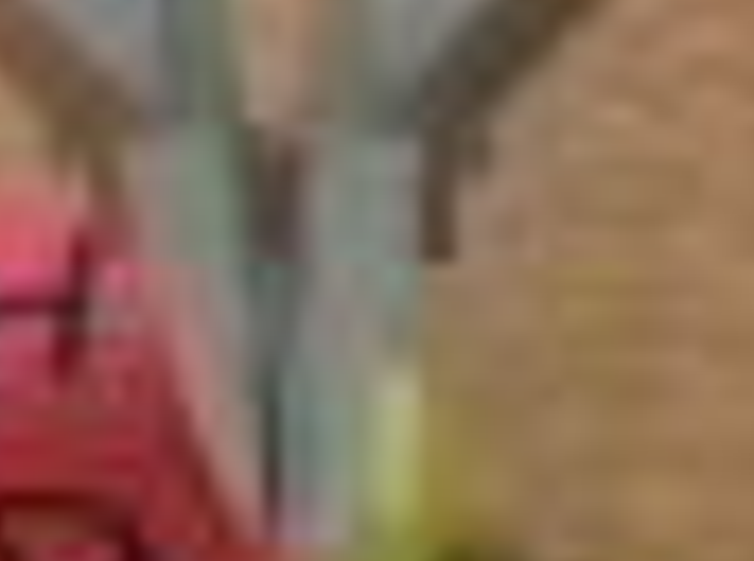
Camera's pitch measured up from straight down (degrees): 44
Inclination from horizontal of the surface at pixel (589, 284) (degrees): 0
